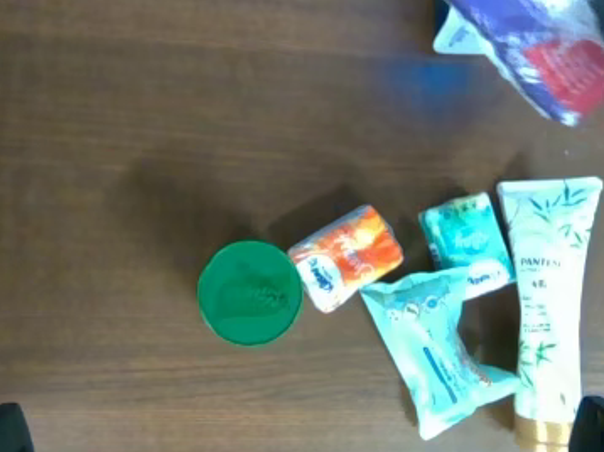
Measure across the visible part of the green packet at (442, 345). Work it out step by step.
Real span ≈ 11.1 cm
Opposite edges: (413, 275), (471, 414)
Span in the image = √((471 − 413)² + (414 − 275)²) = 151 px
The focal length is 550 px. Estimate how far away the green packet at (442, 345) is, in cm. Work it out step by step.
Distance from the camera = focal length × real span / span in the image = 550 × 11.1 / 151 = 40.4 cm
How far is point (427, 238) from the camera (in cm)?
44.4
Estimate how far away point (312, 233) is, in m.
0.43
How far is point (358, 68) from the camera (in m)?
0.44
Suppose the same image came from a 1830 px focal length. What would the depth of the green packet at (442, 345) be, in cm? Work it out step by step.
Distance from the camera = focal length × real span / span in the image = 1830 × 11.1 / 151 = 134.5 cm
